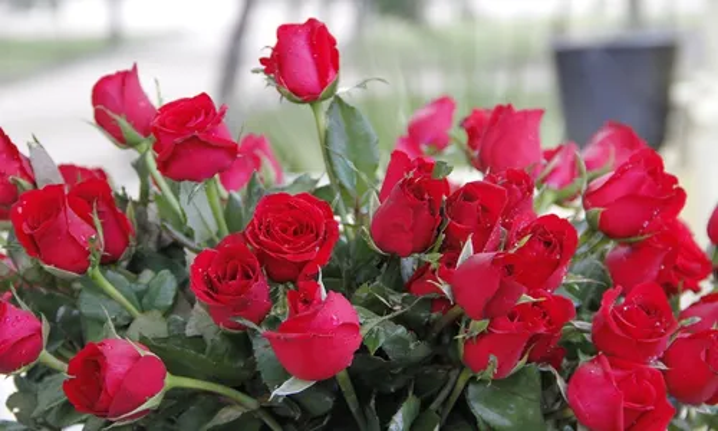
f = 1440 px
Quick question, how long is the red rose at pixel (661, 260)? Roughly 2.3 inches.
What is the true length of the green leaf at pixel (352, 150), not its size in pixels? Somewhere around 2.3 inches.
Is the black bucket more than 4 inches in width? yes
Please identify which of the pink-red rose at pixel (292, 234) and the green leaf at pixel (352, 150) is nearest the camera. It's the pink-red rose.
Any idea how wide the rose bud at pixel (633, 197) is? It measures about 2.1 inches.
